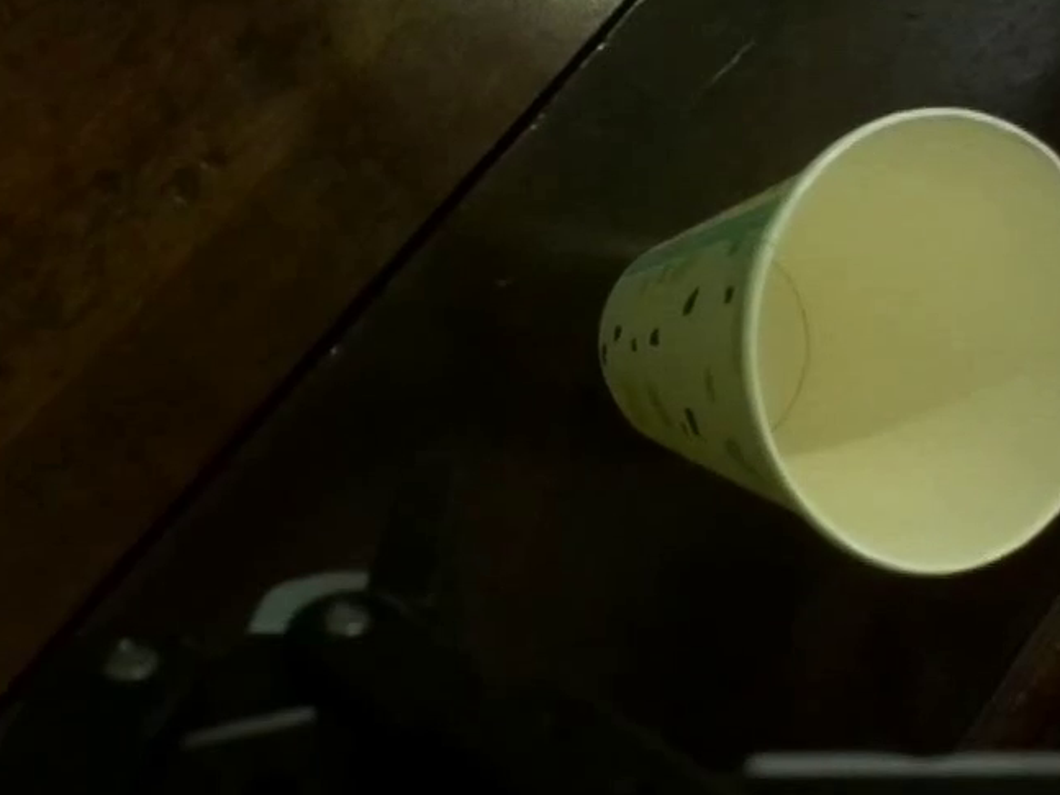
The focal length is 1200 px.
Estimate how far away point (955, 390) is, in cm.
28.2
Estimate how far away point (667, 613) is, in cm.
33.6
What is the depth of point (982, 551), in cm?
23.7
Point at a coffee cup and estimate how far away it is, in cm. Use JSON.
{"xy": [942, 331], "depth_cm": 28.6}
